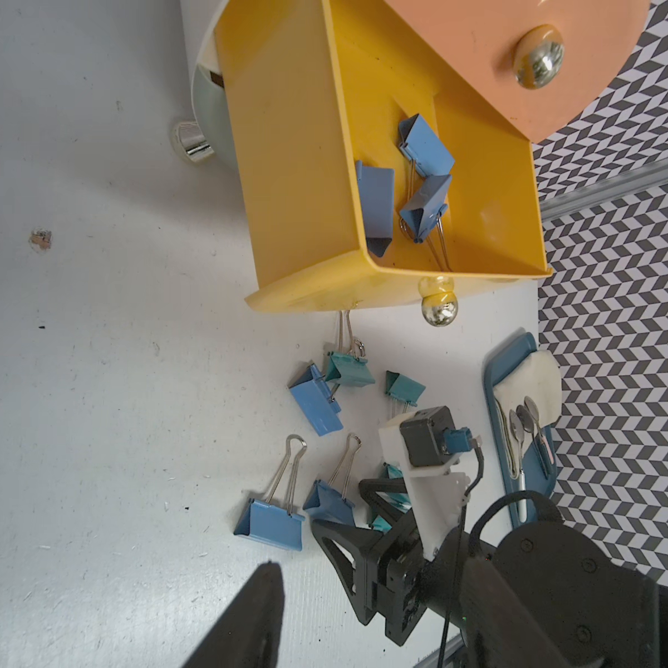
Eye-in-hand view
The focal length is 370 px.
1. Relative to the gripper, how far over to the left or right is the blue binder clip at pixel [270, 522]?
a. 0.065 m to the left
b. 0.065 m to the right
a
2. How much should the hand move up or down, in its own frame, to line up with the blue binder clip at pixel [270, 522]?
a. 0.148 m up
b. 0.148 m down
b
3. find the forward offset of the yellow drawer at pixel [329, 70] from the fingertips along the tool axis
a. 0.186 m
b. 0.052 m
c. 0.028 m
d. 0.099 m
d
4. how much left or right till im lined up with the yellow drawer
0.009 m to the left
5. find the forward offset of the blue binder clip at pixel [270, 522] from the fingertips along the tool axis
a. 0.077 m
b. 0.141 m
b
